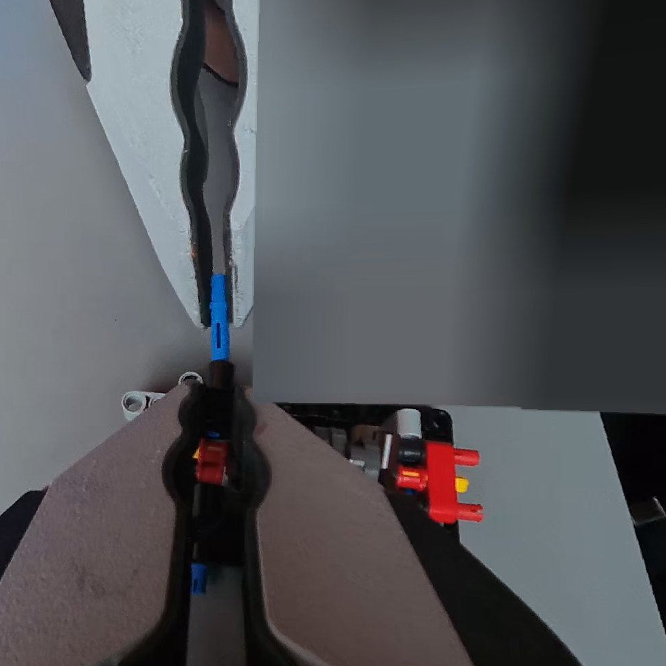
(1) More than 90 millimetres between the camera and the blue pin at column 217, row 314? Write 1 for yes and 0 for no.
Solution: 1
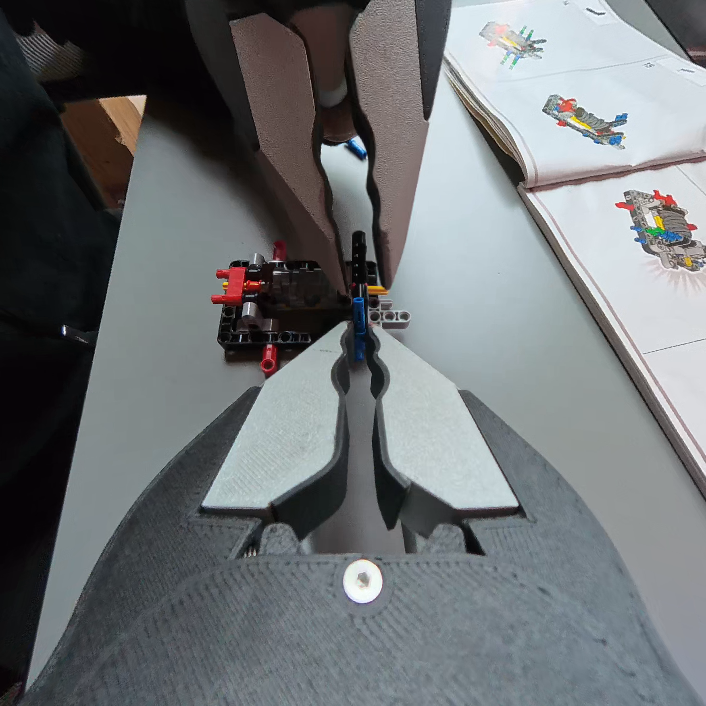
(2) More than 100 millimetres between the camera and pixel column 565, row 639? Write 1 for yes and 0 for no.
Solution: 0
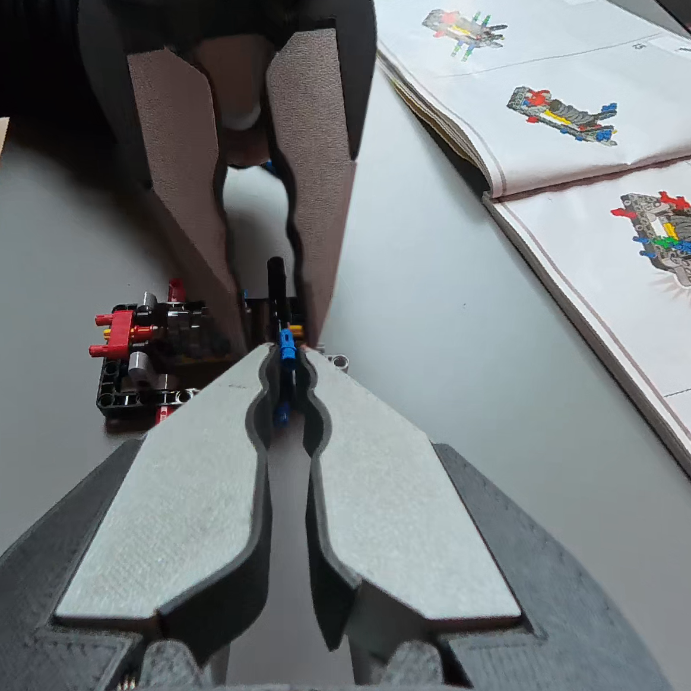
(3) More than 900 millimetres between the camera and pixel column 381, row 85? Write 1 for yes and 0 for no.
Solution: 0
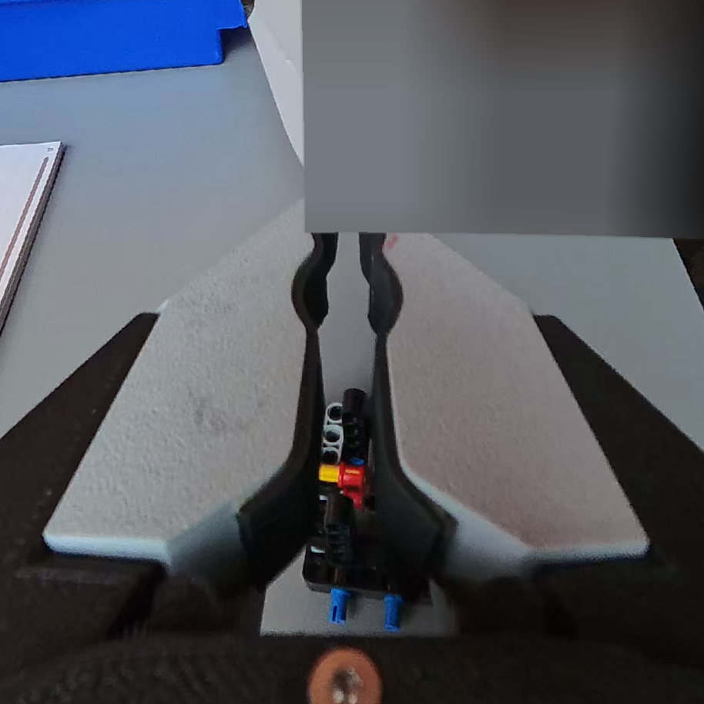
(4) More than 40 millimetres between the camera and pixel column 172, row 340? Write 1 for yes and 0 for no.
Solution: 1
